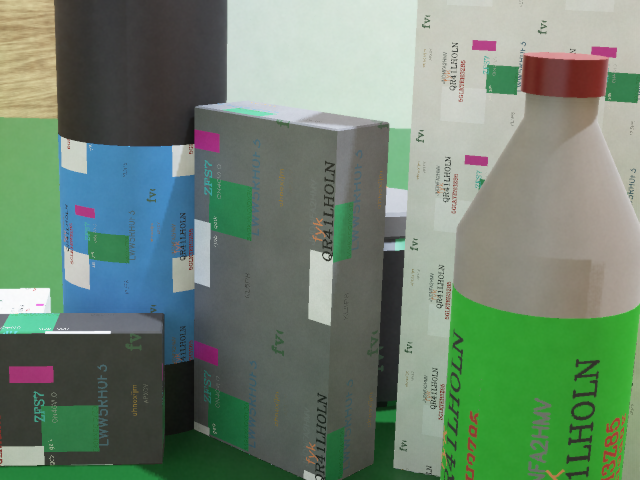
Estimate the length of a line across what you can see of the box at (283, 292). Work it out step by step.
Actual size ≈ 17.8 cm
Endpoints: (276, 466), (292, 107)
Size in pixels = sqrt((292 - 276)^2 + (466 - 107)^2) = 359 px
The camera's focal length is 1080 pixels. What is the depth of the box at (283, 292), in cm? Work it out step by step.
Distance from the camera = focal length * actual size / size in pixels = 1080 * 17.8 / 359 = 53.5 cm
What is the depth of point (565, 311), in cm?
37.3
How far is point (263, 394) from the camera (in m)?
0.537
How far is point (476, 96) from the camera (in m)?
0.486
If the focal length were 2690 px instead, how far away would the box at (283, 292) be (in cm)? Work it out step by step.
Distance from the camera = focal length * actual size / size in pixels = 2690 * 17.8 / 359 = 133.4 cm
